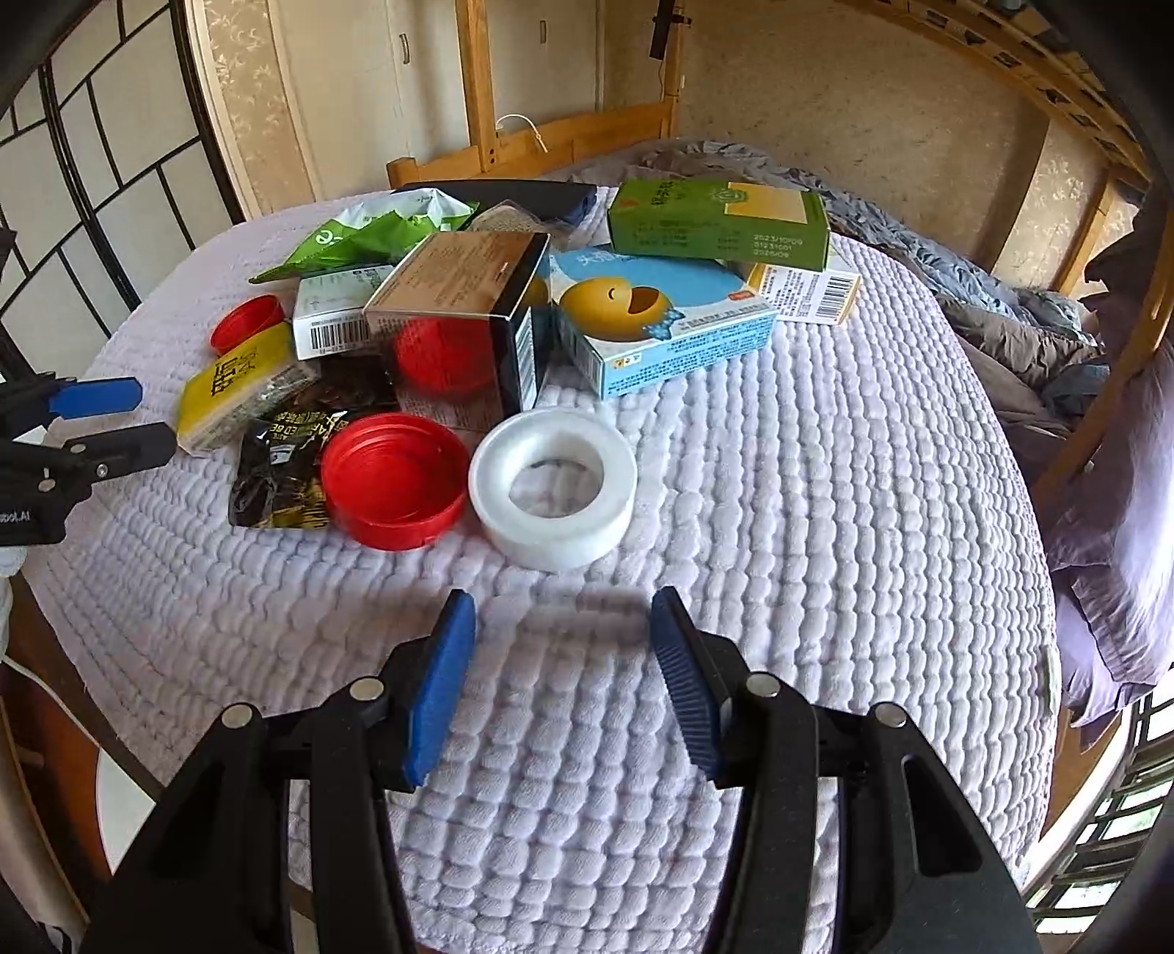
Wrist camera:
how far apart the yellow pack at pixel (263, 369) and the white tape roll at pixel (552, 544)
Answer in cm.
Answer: 14.5 cm
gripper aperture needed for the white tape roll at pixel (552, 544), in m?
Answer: 0.048 m
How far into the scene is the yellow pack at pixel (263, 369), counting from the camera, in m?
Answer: 0.155 m
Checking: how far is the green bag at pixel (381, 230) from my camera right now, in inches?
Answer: 6.8 in
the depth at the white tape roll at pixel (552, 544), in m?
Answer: 0.121 m
